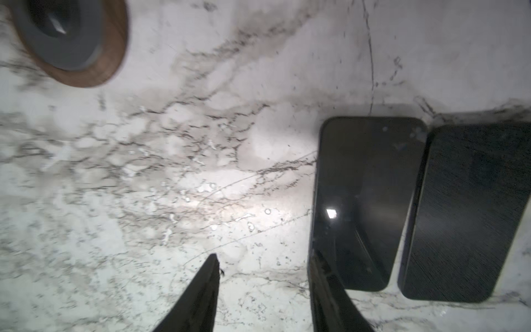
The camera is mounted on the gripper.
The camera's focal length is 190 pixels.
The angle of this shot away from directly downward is 19 degrees.
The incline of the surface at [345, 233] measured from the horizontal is 0 degrees.
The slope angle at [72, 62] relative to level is 14 degrees.
